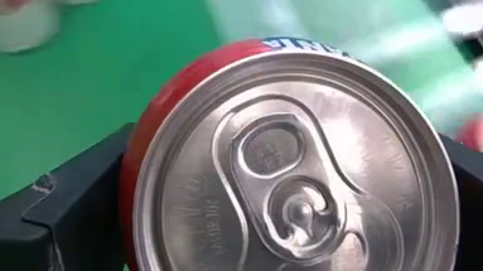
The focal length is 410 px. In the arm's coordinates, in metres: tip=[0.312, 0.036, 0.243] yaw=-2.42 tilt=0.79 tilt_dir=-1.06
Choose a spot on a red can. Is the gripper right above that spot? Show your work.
Red can: pixel (293, 184)
Going straight down, the gripper lands at: (278, 147)
Offset right in the picture ≈ -0.008 m (measured in the arm's xy plane; from this camera angle, the point appears right of the landing spot)
Offset up in the picture ≈ -0.015 m
Picture right, in the arm's axes = (cos(yaw), sin(yaw)) = (cos(-2.42), sin(-2.42)) = (-0.751, -0.661)
Picture up, in the arm's axes = (-sin(yaw), cos(yaw)) = (0.661, -0.751)
Move = offset right × picture right + offset up × picture up = -0.008 × (-0.751, -0.661) + (-0.015) × (0.661, -0.751) = (-0.004, 0.017) m
Goal = tip + move = (0.312, 0.036) + (-0.004, 0.017) = (0.308, 0.053) m
Distance to move = √((-0.004)² + 0.017²) = 0.017 m
Lined up (within 0.02 m)? 0.017 < 0.02, so yes
